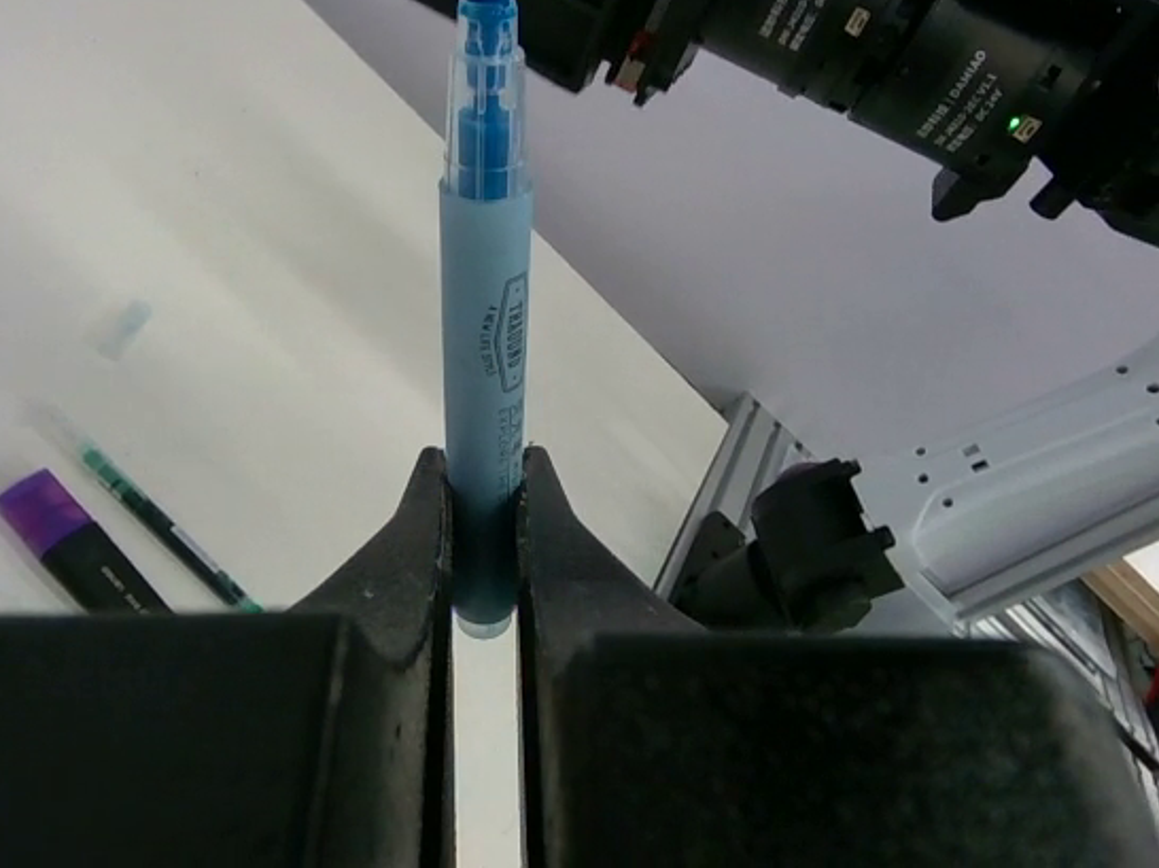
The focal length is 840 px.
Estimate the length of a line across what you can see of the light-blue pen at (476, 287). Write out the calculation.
Real size ≈ 1.1 cm
Edges: (442, 287), (527, 287)
Size in the image = 527 - 442 = 85 px
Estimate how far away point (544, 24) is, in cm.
25.7
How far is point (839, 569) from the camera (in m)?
0.47
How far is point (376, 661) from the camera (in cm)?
4.3
